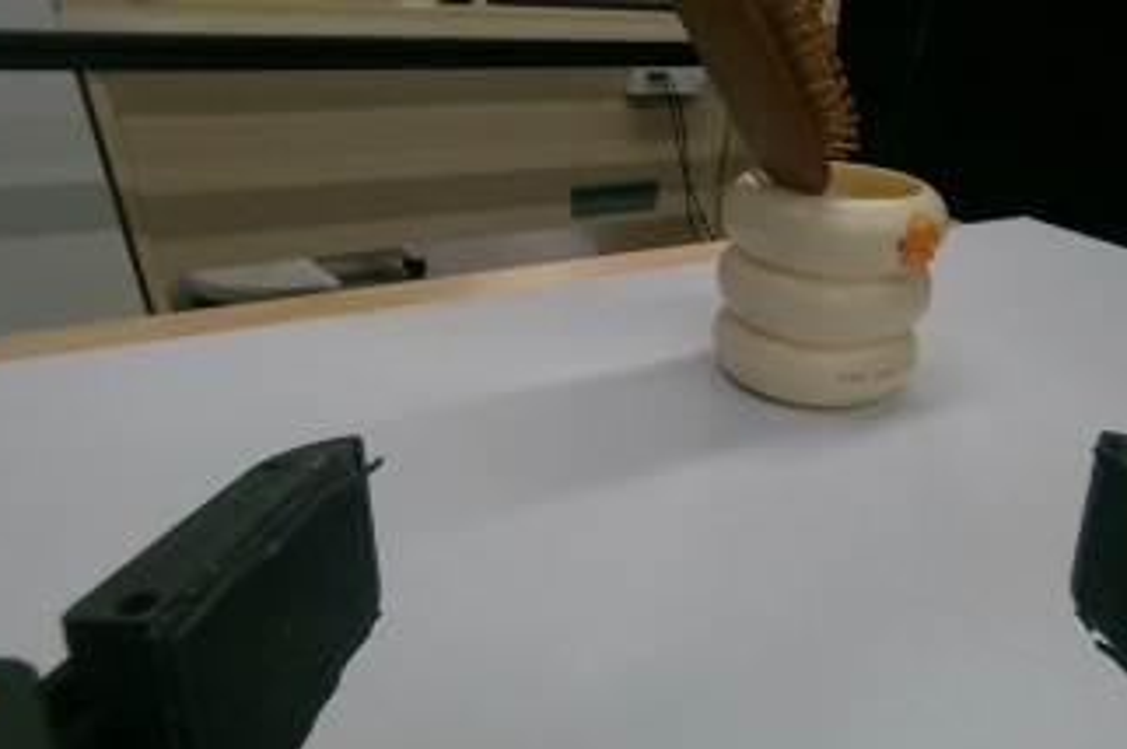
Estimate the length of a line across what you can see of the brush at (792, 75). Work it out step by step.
Physical size ≈ 4.6 cm
Edge pixels: (728, 107), (835, 54)
Size in pixels = √((835 − 728)² + (107 − 54)²) = 119 px
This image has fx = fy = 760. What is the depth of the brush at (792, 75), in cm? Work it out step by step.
Depth = focal length × physical size ÷ size in pixels = 760 × 4.6 ÷ 119 = 29.4 cm
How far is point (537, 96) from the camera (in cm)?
146.1
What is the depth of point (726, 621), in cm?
24.2
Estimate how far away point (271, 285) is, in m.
1.832
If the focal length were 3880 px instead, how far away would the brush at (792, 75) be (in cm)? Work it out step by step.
Depth = focal length × physical size ÷ size in pixels = 3880 × 4.6 ÷ 119 = 150.0 cm
